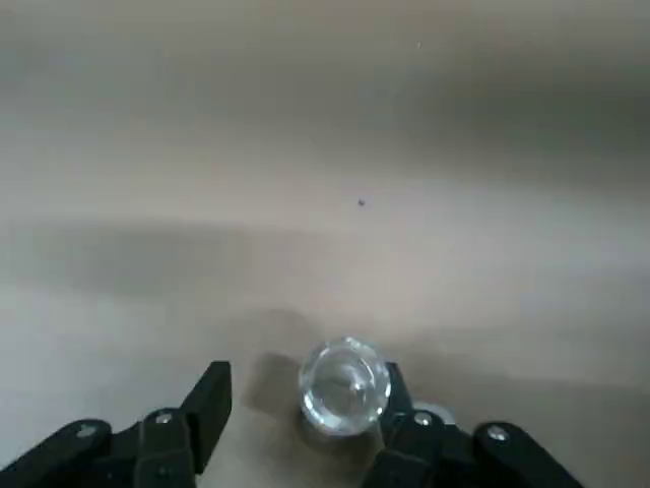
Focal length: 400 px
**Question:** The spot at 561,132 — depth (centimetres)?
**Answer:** 22.3 centimetres.

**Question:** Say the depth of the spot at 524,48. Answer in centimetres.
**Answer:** 24.8 centimetres.

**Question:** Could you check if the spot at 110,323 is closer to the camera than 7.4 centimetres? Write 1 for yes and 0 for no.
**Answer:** 0

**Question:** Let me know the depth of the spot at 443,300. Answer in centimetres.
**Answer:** 18.5 centimetres.

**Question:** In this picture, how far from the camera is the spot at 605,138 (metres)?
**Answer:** 0.221 metres.

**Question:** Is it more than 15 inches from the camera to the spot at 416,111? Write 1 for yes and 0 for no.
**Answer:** 0

